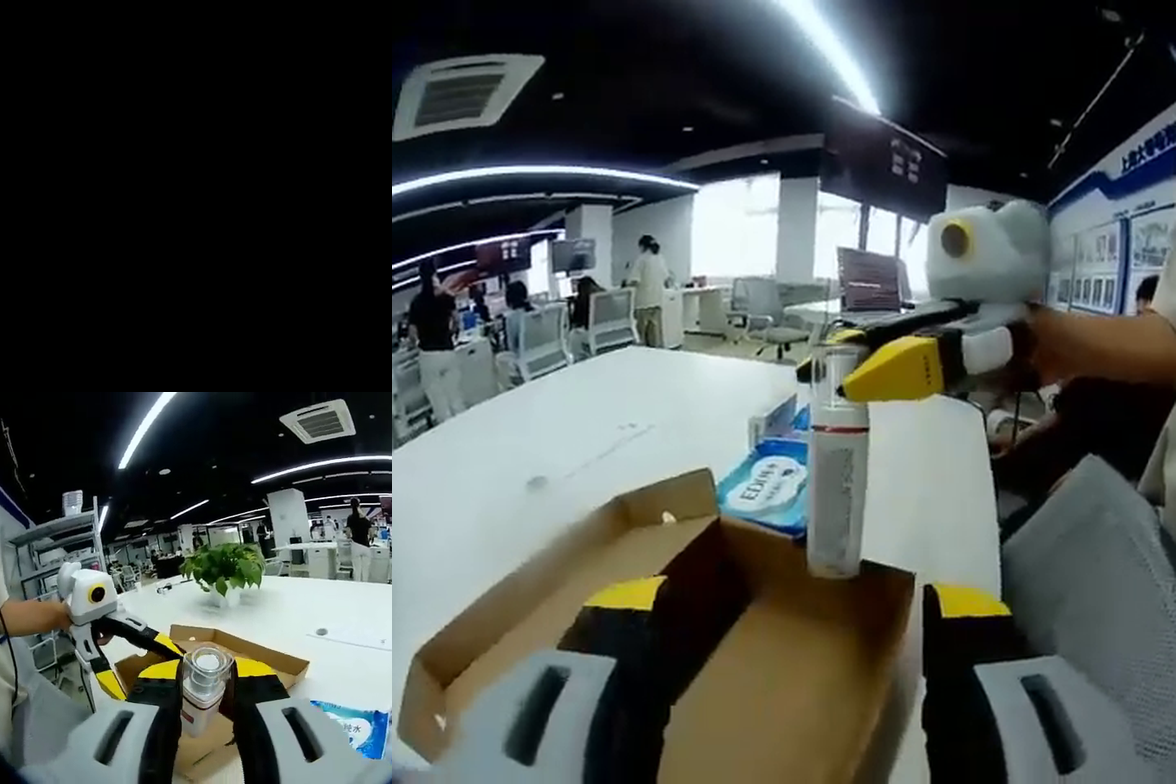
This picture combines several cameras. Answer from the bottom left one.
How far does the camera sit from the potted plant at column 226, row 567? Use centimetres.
The camera is 68.8 centimetres from the potted plant at column 226, row 567.
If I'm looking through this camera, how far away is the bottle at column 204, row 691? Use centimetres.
10.1 centimetres, roughly.
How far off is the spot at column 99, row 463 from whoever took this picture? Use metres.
1.928 metres from the camera.
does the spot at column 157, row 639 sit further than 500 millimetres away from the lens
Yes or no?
no
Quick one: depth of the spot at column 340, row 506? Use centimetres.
The spot at column 340, row 506 sits about 379.8 centimetres away.
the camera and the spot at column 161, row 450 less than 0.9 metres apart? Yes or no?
no
